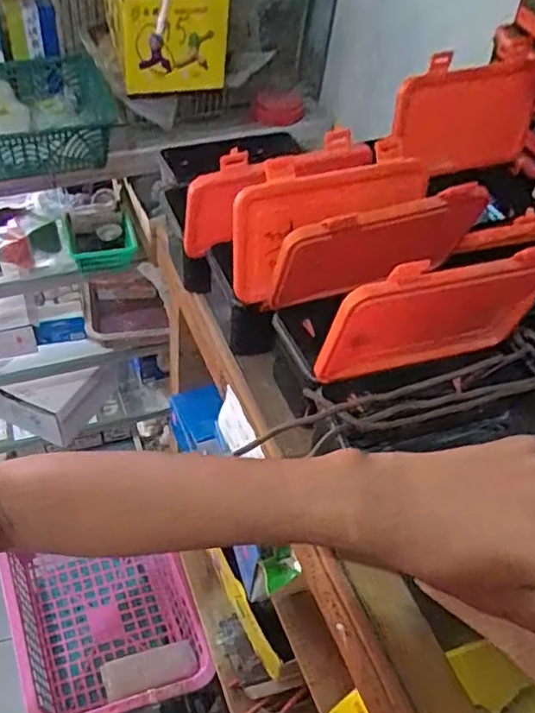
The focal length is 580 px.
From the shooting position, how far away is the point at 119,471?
0.34 m

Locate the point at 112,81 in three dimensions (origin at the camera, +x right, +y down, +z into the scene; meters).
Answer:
(-0.282, -0.443, 1.097)

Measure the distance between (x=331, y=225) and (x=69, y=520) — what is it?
24.8 centimetres

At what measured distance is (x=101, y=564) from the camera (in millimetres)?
1072

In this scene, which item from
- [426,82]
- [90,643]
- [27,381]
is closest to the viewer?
[426,82]

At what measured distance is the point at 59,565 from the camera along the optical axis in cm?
105.3

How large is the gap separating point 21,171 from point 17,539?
0.77m

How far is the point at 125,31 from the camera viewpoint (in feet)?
3.20

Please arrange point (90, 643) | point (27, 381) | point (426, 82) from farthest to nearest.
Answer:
point (27, 381) > point (90, 643) > point (426, 82)

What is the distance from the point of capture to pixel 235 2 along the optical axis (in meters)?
1.08

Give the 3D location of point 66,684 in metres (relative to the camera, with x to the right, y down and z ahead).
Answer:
(-0.362, 0.595, 0.898)

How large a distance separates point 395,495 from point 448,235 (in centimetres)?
23.1

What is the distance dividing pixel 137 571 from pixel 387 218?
896mm

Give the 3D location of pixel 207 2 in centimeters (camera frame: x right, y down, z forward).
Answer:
(-10.3, -46.9, 95.2)

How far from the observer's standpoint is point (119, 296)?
1.48m

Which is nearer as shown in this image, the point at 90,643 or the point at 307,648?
the point at 307,648

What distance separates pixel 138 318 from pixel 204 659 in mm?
821

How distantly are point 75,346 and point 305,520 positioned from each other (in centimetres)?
112.7

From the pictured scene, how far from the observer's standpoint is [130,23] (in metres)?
0.96

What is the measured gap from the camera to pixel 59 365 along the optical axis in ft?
4.33

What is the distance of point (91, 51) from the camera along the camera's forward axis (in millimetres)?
1123
